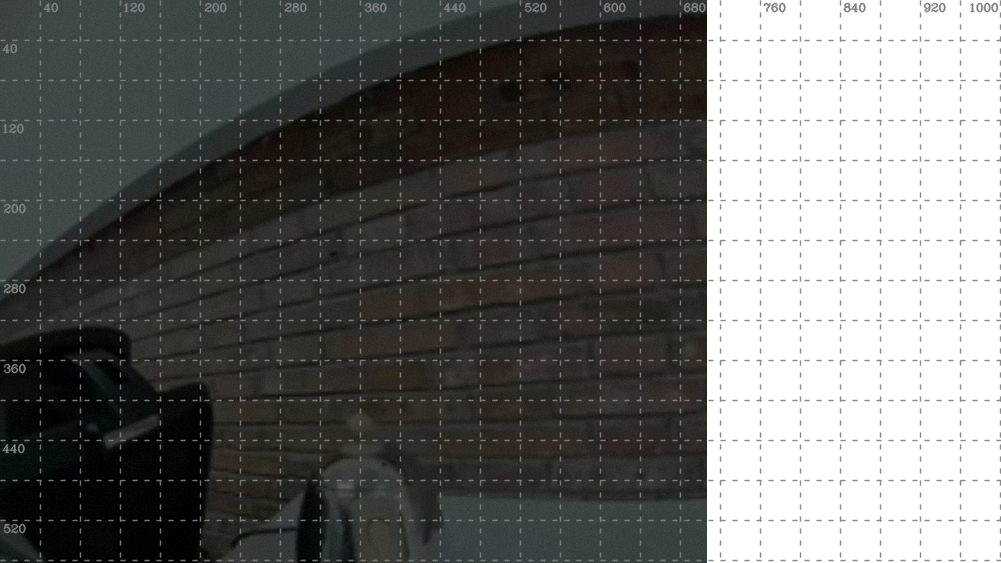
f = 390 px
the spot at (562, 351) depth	0.585 metres
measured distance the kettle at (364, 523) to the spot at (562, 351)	0.453 metres
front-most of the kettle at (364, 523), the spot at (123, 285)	the kettle at (364, 523)
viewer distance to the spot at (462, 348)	0.637 metres
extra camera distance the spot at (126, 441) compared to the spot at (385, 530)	0.091 metres
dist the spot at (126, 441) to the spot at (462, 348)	0.514 metres
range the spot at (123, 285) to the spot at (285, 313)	0.520 metres
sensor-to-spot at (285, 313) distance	0.758 metres
